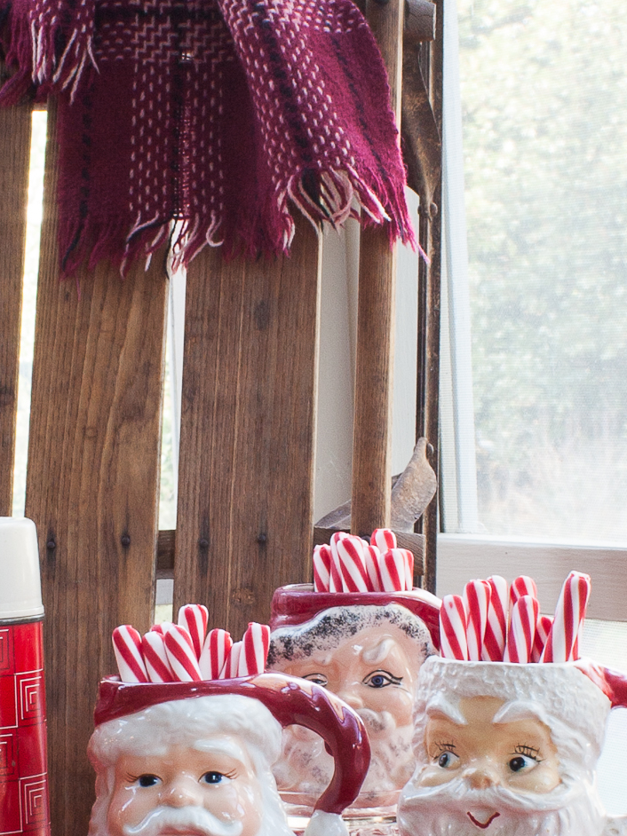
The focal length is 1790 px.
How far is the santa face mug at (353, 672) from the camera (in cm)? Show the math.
Edge pixels: (359, 597), (361, 808)
Physical size ≈ 11.4 cm
Apparent size = sqrt((361 - 359)^2 + (808 - 597)^2) = 211 px
Depth = focal length * physical size / apparent size = 1790 * 11.4 / 211 = 96.7 cm
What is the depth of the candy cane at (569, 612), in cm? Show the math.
Edge pixels: (577, 571), (560, 664)
Physical size ≈ 4.5 cm
Apparent size = sqrt((577 - 560)^2 + (664 - 571)^2) = 95 px
Depth = focal length * physical size / apparent size = 1790 * 4.5 / 95 = 84.8 cm
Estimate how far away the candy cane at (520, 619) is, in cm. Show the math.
Edge pixels: (525, 577), (521, 662)
Physical size ≈ 4.1 cm
Apparent size = sqrt((525 - 521)^2 + (662 - 577)^2) = 85 px
Depth = focal length * physical size / apparent size = 1790 * 4.1 / 85 = 86.3 cm
